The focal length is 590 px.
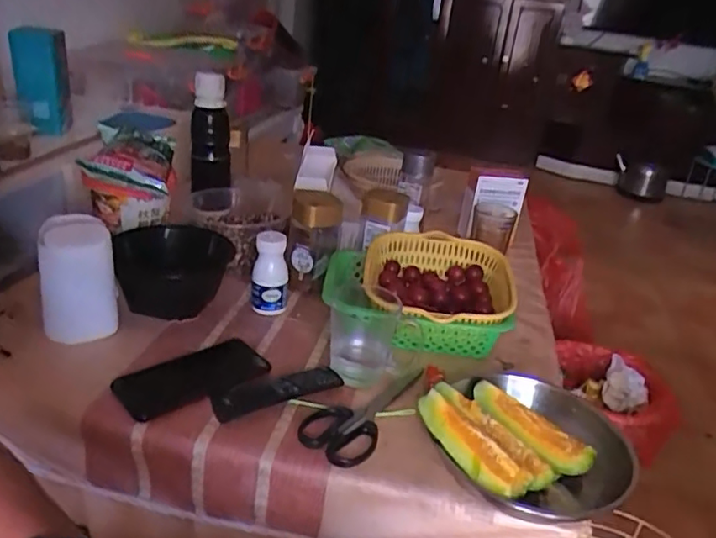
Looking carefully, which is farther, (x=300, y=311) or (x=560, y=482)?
(x=300, y=311)

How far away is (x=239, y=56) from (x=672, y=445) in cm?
156.6

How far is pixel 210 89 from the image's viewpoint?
1.007m

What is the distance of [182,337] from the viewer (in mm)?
743

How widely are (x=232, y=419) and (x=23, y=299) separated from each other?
0.329 m

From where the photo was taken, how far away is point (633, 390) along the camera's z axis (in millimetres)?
1173

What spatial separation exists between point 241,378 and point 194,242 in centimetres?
25.9

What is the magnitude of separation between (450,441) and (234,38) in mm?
1502

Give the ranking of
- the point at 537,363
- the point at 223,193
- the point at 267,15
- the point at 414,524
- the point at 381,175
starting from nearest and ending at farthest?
the point at 414,524 < the point at 537,363 < the point at 223,193 < the point at 381,175 < the point at 267,15

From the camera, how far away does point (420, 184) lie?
99.8 cm

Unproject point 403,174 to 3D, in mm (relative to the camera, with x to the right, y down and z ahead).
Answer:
(79, -164, 1029)

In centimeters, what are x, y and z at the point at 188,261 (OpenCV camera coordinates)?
(-23.1, -1.1, 81.0)

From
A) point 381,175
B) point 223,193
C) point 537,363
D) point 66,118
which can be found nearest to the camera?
point 537,363

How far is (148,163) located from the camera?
0.856m

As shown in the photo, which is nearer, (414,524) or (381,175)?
(414,524)

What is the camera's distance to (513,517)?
1.793 feet

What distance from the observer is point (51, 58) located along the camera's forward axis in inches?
41.31

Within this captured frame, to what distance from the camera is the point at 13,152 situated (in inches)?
38.03

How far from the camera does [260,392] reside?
2.073ft

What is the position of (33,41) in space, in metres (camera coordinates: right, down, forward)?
(-0.559, -0.392, 1.021)

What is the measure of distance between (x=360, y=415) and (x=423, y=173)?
0.472 meters

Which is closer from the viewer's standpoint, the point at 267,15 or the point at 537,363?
the point at 537,363

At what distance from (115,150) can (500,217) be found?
1.989ft
